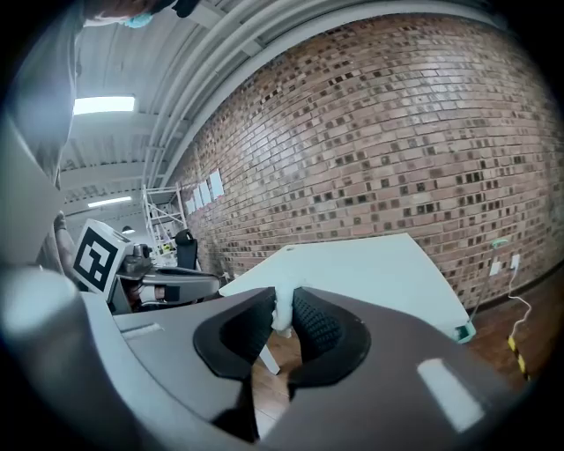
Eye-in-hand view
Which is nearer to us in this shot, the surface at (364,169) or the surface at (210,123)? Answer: The surface at (364,169)
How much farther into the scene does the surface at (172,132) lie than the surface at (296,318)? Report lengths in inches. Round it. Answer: 51 in
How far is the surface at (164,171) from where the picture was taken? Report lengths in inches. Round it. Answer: 98 in
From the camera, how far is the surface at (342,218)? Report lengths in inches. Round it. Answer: 30 in
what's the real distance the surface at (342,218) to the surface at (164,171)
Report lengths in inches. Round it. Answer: 154 in
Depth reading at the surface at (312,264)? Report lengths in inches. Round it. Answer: 23 in
